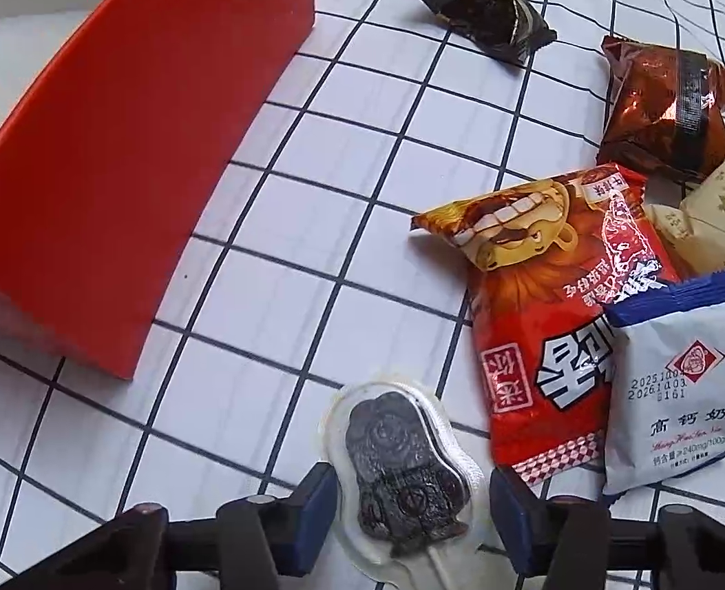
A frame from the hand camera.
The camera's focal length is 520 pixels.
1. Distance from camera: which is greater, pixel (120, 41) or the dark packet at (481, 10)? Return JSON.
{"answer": "dark packet at (481, 10)"}
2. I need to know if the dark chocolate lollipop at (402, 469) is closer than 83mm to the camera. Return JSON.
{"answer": false}
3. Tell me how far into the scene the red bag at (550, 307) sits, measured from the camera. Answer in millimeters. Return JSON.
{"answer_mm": 161}
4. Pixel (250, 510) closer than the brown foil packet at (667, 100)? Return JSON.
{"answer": true}
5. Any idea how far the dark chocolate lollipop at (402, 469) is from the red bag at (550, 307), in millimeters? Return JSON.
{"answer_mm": 71}
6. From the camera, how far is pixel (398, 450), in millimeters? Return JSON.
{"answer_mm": 144}
